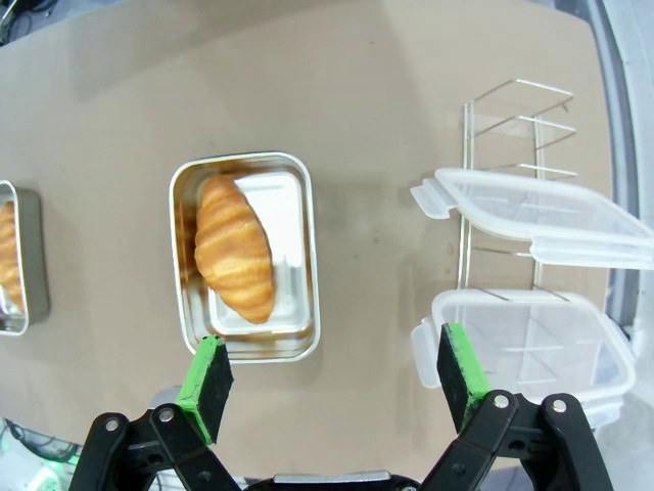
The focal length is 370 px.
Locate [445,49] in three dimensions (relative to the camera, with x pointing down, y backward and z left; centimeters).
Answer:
(-22.3, -34.8, -12.8)

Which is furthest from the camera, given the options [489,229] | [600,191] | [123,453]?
[600,191]

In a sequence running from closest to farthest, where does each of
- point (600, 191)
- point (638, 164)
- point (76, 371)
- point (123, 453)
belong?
point (123, 453) → point (600, 191) → point (76, 371) → point (638, 164)

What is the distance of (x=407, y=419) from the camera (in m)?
0.391

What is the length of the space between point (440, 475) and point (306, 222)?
308 millimetres

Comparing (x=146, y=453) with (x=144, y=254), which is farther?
(x=144, y=254)

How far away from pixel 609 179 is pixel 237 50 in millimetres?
463

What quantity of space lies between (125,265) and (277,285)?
17.5 cm

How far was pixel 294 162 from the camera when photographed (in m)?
0.313

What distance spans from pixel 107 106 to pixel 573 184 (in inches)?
21.53

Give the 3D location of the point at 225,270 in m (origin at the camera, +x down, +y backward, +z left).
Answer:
(0.014, -0.324, 0.091)

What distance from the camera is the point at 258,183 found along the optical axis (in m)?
0.363

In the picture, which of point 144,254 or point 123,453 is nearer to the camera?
point 123,453

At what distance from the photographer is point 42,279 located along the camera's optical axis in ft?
1.195

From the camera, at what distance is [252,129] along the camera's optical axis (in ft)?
1.176

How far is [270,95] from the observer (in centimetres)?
35.5

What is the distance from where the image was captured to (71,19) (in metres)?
0.339

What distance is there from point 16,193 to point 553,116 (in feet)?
2.052

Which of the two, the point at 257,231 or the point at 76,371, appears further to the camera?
the point at 76,371

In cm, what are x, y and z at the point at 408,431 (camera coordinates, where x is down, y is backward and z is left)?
(20.4, -39.2, -9.4)

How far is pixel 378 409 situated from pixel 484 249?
0.210m

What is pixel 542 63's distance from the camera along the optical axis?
0.347m

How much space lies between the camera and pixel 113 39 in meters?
0.345
